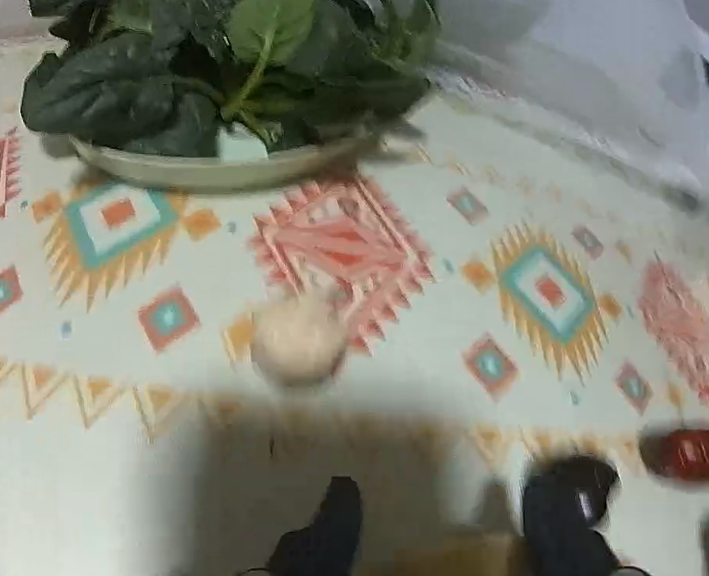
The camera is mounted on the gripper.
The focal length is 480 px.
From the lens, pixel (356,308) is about 16.7 centimeters away.
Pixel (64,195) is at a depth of 17.2 centimeters.
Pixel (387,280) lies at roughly 17.8 centimeters from the camera.
